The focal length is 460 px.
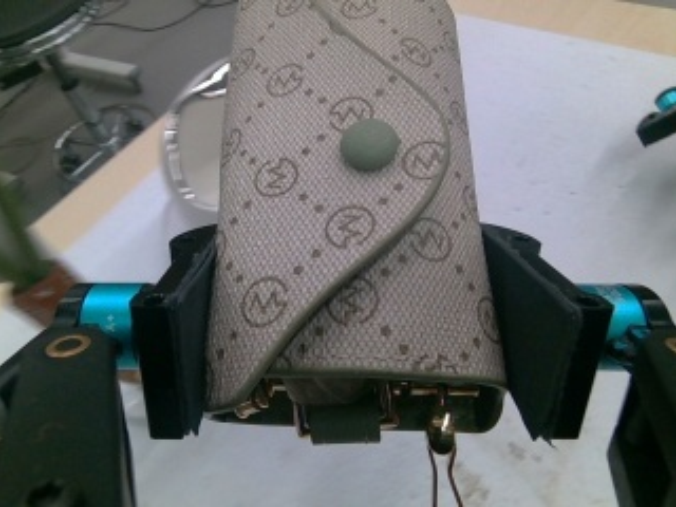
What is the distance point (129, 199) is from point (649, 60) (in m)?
0.47

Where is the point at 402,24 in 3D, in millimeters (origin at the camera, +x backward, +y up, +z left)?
(-98, 49, -14)

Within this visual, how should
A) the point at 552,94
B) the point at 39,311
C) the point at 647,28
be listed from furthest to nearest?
the point at 647,28 → the point at 552,94 → the point at 39,311

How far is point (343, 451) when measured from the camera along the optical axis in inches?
9.82

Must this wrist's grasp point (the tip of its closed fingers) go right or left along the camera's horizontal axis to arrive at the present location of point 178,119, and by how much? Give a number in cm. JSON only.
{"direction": "left", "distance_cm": 9.3}

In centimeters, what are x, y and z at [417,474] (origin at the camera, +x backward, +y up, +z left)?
(-24.1, -11.5, -4.1)

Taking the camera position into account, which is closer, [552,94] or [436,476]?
[436,476]

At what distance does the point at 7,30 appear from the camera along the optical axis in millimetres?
862

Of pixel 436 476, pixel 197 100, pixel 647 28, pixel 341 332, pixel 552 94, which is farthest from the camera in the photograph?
pixel 647 28

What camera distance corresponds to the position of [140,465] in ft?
0.83

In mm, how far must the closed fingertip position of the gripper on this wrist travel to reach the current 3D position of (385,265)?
37

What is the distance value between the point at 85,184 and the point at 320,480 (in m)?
0.35

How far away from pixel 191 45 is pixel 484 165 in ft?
5.45

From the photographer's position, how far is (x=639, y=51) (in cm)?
42.4

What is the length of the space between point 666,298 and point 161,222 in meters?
0.34

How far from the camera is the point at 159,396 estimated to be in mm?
72

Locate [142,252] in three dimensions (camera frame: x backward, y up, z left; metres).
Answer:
(-0.338, 0.001, 0.148)

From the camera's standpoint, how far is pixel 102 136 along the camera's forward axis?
1215mm

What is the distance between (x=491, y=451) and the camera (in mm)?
244

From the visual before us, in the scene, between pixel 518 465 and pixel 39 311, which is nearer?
pixel 39 311

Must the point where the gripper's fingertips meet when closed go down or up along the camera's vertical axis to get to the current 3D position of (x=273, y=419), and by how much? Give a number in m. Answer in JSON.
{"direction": "down", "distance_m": 0.024}

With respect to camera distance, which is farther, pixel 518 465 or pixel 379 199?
pixel 518 465

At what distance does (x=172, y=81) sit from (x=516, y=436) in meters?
1.64

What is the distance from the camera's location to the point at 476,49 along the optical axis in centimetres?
44.9

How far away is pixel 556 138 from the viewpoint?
372 mm

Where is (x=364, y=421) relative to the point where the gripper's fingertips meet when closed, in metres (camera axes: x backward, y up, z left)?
(0.032, -0.022, -0.002)

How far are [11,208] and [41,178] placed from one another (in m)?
1.48
